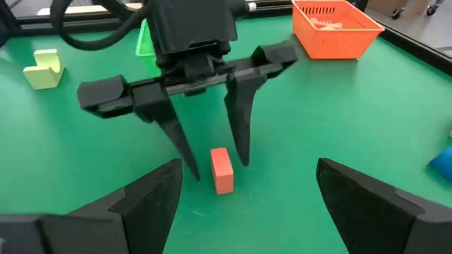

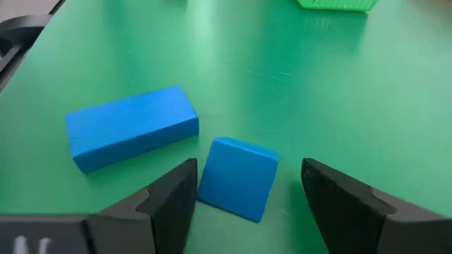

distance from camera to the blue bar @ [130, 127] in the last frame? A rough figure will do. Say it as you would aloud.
Four inches.

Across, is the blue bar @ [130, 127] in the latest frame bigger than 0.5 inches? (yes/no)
Yes.

